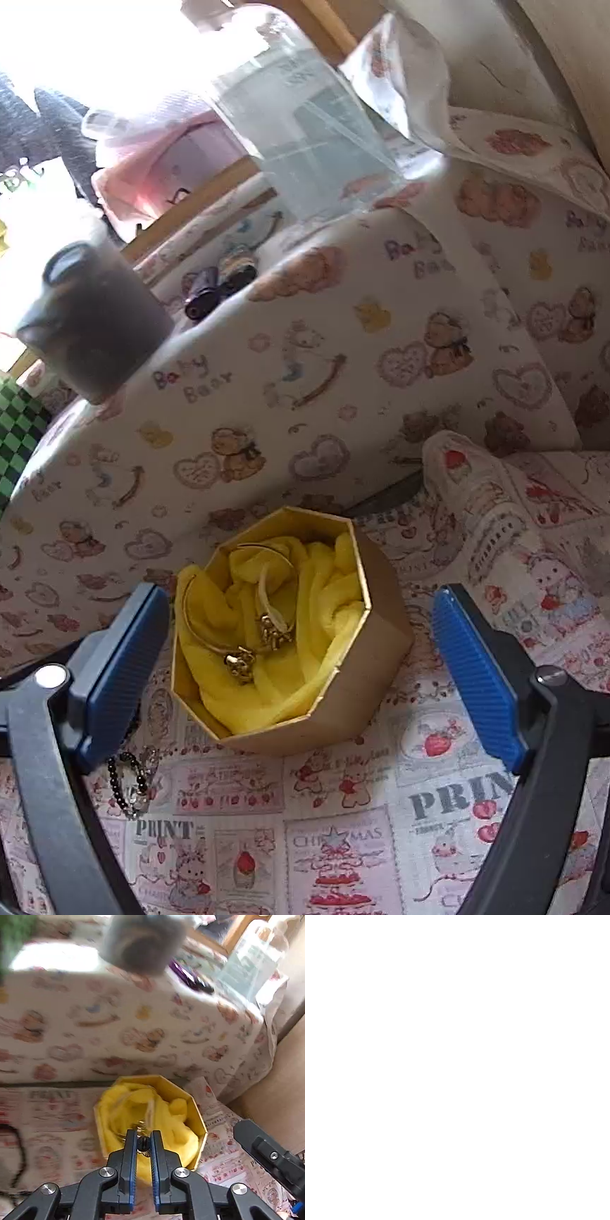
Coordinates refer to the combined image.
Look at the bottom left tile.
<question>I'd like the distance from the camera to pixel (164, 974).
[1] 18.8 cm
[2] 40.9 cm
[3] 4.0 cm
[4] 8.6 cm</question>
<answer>[1]</answer>
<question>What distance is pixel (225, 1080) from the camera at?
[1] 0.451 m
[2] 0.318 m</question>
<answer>[2]</answer>
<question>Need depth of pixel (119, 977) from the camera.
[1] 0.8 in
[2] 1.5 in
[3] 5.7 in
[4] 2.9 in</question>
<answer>[3]</answer>
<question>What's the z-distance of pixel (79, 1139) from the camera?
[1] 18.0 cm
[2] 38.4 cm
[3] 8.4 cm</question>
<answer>[1]</answer>
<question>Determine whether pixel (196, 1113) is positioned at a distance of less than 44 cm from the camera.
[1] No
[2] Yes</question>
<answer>[2]</answer>
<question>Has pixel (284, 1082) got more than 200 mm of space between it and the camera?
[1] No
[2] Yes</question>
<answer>[2]</answer>
